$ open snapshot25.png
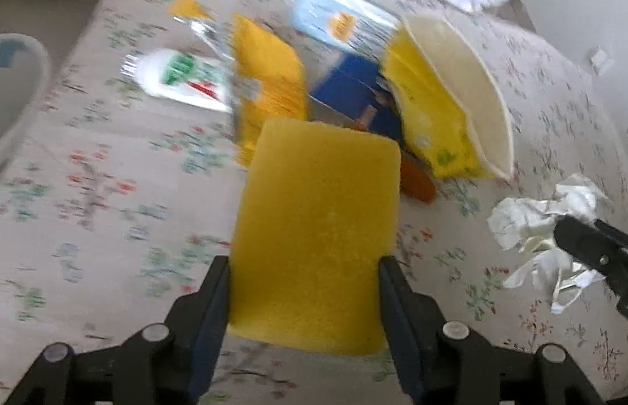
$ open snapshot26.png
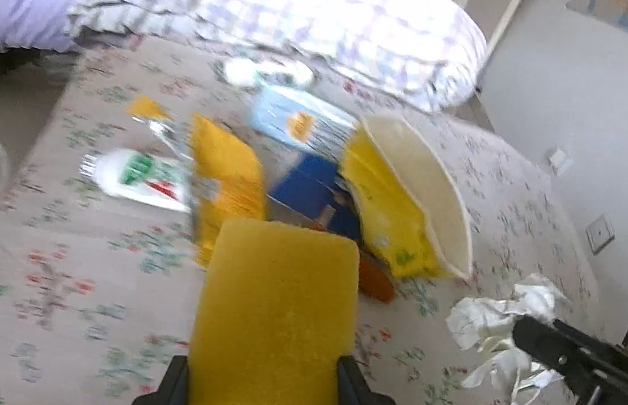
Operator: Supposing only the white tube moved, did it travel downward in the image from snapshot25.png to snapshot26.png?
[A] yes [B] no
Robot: A
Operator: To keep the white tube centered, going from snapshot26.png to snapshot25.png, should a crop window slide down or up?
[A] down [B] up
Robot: B
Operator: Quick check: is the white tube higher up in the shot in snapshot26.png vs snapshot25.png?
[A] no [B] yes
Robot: A
